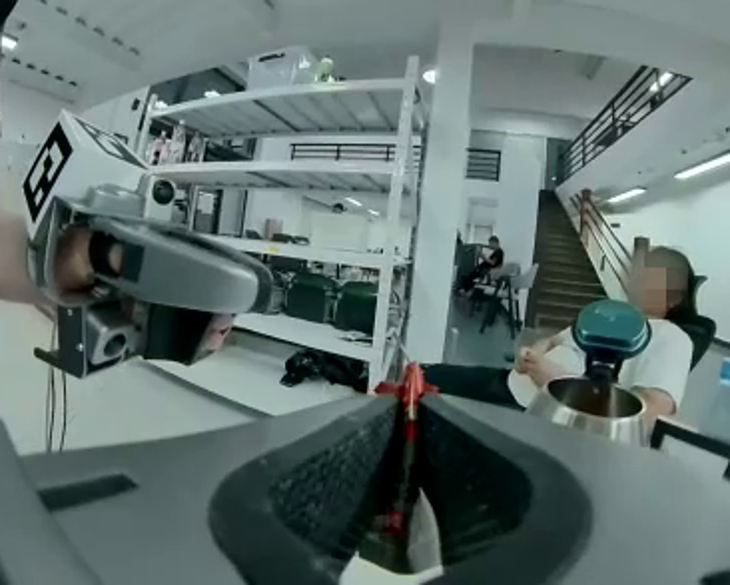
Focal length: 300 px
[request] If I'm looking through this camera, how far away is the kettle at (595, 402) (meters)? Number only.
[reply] 0.24
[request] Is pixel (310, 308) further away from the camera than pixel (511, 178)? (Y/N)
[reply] N
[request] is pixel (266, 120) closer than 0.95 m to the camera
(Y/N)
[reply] N
